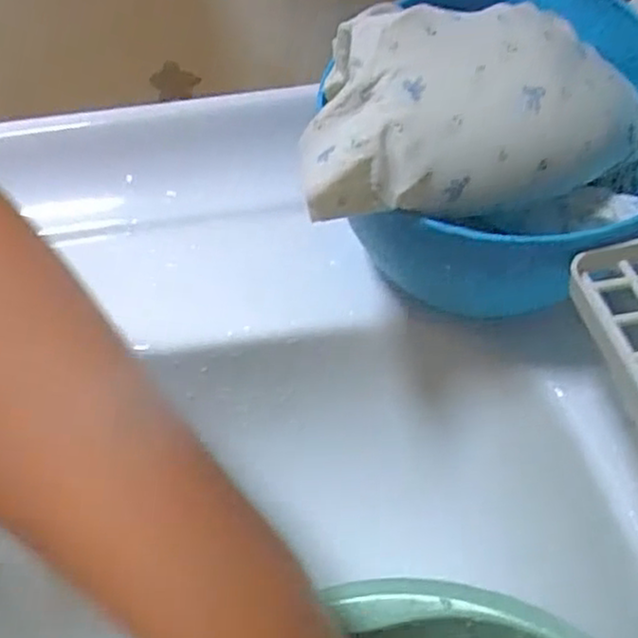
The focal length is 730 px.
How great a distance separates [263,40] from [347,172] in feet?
0.845

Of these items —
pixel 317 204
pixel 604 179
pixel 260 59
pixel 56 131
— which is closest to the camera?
pixel 317 204

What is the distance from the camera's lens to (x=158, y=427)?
22.6cm

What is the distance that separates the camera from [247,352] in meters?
0.357

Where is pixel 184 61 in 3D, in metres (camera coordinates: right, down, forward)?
(-0.090, -0.172, 0.484)

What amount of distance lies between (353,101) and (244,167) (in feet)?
0.466

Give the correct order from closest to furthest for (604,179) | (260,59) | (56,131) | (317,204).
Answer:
(317,204)
(604,179)
(56,131)
(260,59)

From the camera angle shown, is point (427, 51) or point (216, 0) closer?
point (427, 51)

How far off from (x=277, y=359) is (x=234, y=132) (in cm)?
12.8

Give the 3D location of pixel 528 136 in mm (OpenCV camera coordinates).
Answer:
(78, -68, 270)

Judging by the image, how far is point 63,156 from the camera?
389 millimetres

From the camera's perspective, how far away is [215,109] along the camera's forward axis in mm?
391

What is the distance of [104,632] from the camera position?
31.6 centimetres

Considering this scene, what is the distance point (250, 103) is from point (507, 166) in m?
0.170

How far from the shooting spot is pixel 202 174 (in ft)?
1.298

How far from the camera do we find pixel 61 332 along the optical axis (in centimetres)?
21.6

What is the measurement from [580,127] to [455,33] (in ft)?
0.196

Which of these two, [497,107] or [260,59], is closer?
[497,107]

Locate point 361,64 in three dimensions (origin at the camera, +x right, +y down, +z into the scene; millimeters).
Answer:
(15, -92, 263)

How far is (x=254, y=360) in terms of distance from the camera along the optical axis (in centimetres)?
35.9

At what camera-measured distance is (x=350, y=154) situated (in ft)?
0.846

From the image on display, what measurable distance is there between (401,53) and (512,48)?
4.5 cm

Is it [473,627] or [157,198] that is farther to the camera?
[157,198]
